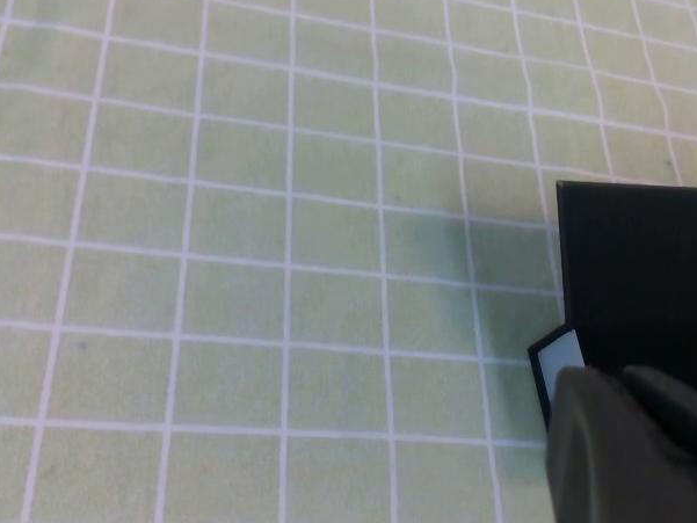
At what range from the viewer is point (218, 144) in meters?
0.35

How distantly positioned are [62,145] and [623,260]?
26.6 centimetres

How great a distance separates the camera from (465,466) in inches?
12.27

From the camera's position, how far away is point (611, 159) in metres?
0.41

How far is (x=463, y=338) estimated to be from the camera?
340mm

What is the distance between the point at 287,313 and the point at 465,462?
105mm

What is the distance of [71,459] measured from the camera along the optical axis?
10.80 inches

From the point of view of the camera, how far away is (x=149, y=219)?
0.33 m

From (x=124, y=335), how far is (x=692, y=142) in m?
0.35

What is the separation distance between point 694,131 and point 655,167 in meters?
0.05

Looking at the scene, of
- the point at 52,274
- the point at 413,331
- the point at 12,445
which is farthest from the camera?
the point at 413,331

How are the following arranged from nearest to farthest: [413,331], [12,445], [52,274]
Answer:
[12,445]
[52,274]
[413,331]

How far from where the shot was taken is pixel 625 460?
83mm

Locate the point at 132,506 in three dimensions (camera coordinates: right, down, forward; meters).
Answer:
(-0.084, 0.095, 0.272)

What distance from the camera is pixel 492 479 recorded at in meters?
0.31

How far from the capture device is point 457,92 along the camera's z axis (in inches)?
16.14

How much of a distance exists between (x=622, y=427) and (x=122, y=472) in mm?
232

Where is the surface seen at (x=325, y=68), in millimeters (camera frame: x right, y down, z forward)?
(-13, -108, 394)

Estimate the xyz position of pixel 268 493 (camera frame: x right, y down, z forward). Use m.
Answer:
(-0.033, 0.095, 0.286)

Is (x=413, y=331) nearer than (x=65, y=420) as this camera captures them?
No

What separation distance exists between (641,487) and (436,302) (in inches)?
10.54

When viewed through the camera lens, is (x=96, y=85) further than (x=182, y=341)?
Yes
